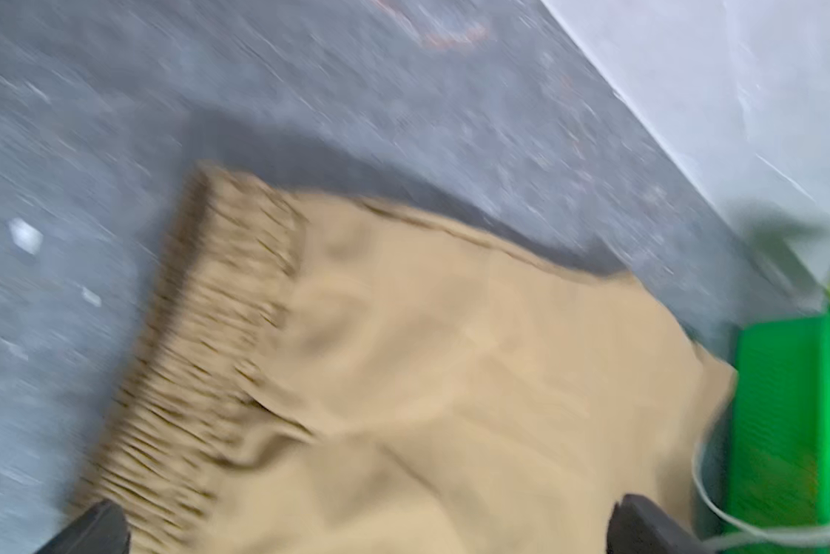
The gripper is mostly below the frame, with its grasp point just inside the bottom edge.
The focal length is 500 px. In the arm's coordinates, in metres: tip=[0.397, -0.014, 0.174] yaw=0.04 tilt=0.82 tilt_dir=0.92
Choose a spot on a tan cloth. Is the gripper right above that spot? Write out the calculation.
Tan cloth: pixel (398, 408)
Going straight down, the gripper lands at: (179, 421)
Offset right in the image ≈ 0.114 m
Offset up in the image ≈ -0.005 m (measured parallel to the ground, though from here the point appears above the landing spot)
Image right, in the arm's axes = (cos(yaw), sin(yaw)) = (cos(0.04), sin(0.04)) = (0.999, 0.040)
Image up, in the arm's axes = (-sin(yaw), cos(yaw)) = (-0.040, 0.999)
Move = offset right * image right + offset up * image up = 0.114 * (0.999, 0.040) + (-0.005) * (-0.040, 0.999) = (0.114, 0.000) m
Target = tip + move = (0.397, -0.014) + (0.114, 0.000) = (0.511, -0.014) m
Distance to move = sqrt(0.114^2 + 0.000^2) = 0.114 m
Lined up (within 0.02 m)? 0.114 >= 0.02, so no
